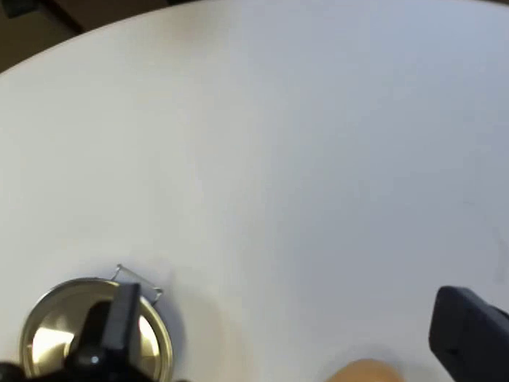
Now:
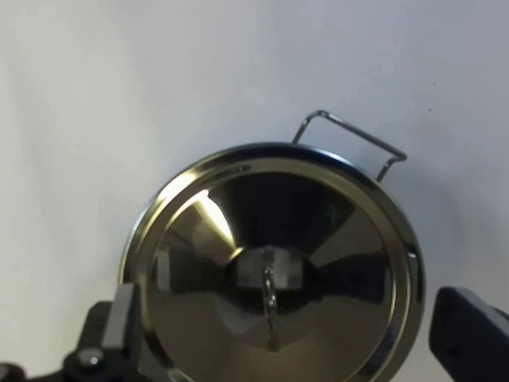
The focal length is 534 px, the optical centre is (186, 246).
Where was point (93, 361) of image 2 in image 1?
on the gripper
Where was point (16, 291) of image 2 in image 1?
out of view
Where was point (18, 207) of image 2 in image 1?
out of view
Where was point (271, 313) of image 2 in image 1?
hidden
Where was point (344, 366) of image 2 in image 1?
out of view
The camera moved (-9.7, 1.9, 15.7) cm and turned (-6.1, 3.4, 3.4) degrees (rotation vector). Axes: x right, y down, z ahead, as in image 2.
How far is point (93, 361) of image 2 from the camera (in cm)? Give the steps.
Match in image 1: it moves with the camera, so can't triangulate
Depth ≈ 11.3 cm
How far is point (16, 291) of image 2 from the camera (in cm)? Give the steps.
Match in image 1: out of view, so can't triangulate
Depth ≈ 22.4 cm
